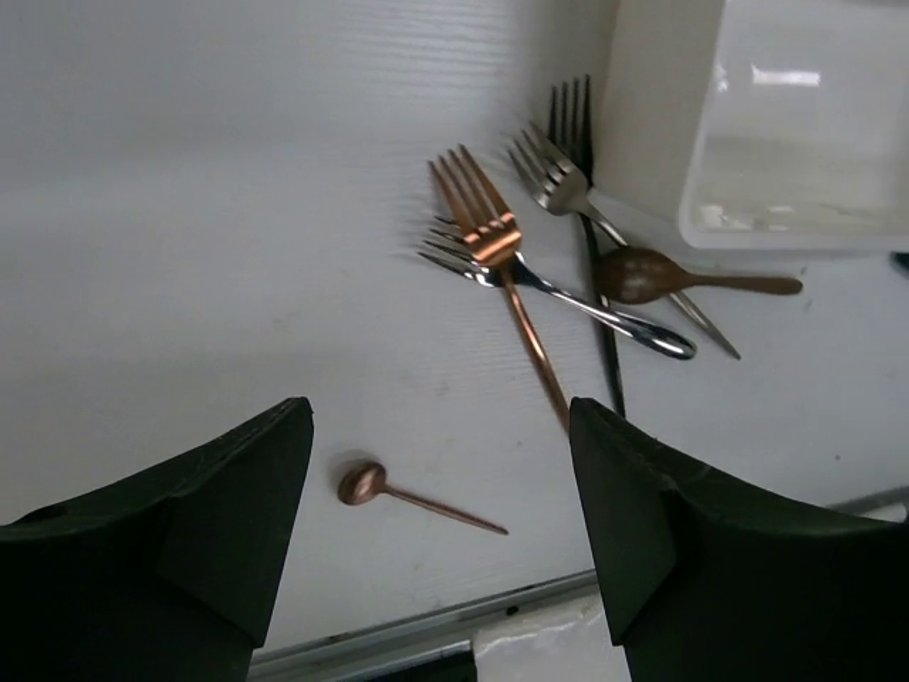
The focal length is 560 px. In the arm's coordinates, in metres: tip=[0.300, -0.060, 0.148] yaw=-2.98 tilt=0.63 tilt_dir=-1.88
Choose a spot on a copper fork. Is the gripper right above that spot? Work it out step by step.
Copper fork: at (485, 219)
Going straight down, the gripper lands at: (359, 292)
Gap right in the image: about 0.063 m
Gap up in the image: about 0.033 m
Image right, in the arm's axes = (cos(yaw), sin(yaw)) = (cos(-2.98), sin(-2.98)) = (-0.987, -0.161)
Image up, in the arm's axes = (-sin(yaw), cos(yaw)) = (0.161, -0.987)
Move = gap right * image right + gap up * image up = 0.063 * (-0.987, -0.161) + 0.033 * (0.161, -0.987) = (-0.057, -0.043) m
Goal = tip + move = (0.300, -0.060) + (-0.057, -0.043) = (0.243, -0.103) m
Distance to move = sqrt((-0.057)^2 + (-0.043)^2) = 0.071 m
Lined up (within 0.02 m)? 0.071 >= 0.02, so no
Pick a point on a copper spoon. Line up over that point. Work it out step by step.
Copper spoon: at (364, 483)
Going straight down, the gripper lands at: (359, 292)
Gap right in the image: about -0.005 m
Gap up in the image: about -0.107 m
Image right, in the arm's axes = (cos(yaw), sin(yaw)) = (cos(-2.98), sin(-2.98)) = (-0.987, -0.161)
Image up, in the arm's axes = (-sin(yaw), cos(yaw)) = (0.161, -0.987)
Move = gap right * image right + gap up * image up = -0.005 * (-0.987, -0.161) + (-0.107) * (0.161, -0.987) = (-0.012, 0.106) m
Goal = tip + move = (0.300, -0.060) + (-0.012, 0.106) = (0.288, 0.046) m
Distance to move = sqrt((-0.012)^2 + 0.106^2) = 0.107 m
Lined up already (within 0.02 m)? 0.107 >= 0.02, so no
